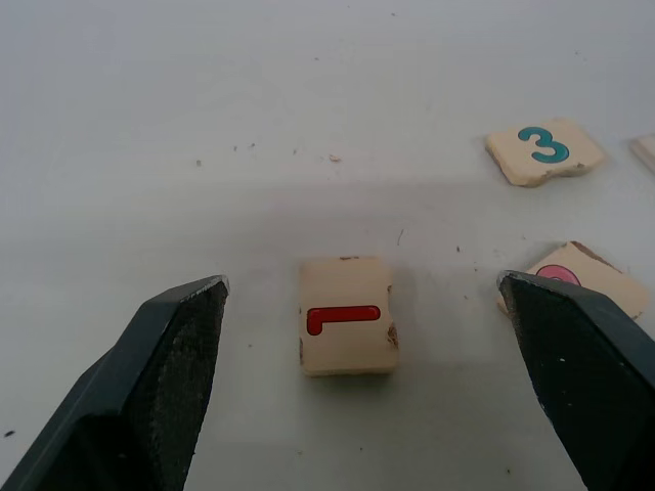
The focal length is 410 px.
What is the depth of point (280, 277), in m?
0.127
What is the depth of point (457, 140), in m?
0.159
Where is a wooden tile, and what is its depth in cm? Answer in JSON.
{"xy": [349, 337], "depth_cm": 11.0}
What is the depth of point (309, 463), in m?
0.095
